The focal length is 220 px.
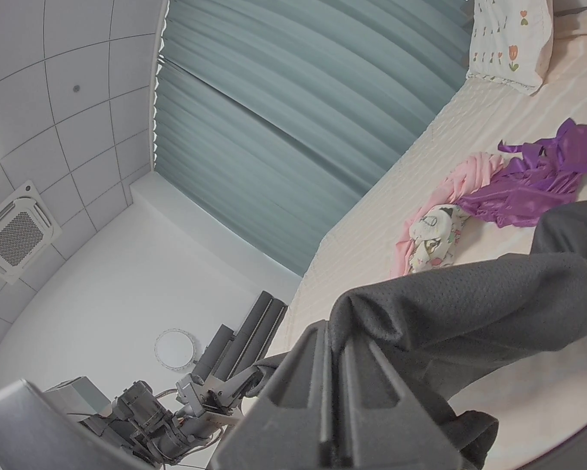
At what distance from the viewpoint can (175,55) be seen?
170.2 centimetres

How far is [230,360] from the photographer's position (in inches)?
94.86

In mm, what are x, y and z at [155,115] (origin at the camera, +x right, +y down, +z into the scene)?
(-1788, -1415, 2372)

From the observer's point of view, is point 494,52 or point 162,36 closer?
point 494,52

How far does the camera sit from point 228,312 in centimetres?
291.5

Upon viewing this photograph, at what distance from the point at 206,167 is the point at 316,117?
156.0cm

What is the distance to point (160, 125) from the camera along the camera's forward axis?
2.433 metres

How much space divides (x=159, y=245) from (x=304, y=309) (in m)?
2.643

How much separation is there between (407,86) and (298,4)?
959 millimetres

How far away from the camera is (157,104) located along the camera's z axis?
2235 mm

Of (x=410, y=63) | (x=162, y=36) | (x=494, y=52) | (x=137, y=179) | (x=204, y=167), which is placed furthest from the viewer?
(x=137, y=179)

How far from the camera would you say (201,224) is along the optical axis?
3048 mm

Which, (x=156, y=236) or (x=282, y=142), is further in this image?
(x=156, y=236)

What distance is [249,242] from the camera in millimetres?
3171

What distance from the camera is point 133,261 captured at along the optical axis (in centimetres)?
276.9

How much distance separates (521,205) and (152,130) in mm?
3471

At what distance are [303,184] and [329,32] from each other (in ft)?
4.296

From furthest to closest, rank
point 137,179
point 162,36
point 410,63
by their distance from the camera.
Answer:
1. point 137,179
2. point 162,36
3. point 410,63

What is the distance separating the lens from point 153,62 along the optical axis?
1.795 meters

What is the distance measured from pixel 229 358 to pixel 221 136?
7.904ft

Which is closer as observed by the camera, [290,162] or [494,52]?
[494,52]

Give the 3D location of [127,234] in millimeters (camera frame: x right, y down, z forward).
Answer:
(-2383, 55, 2885)

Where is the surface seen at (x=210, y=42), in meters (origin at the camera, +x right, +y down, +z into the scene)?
(-0.788, -1.622, 1.483)
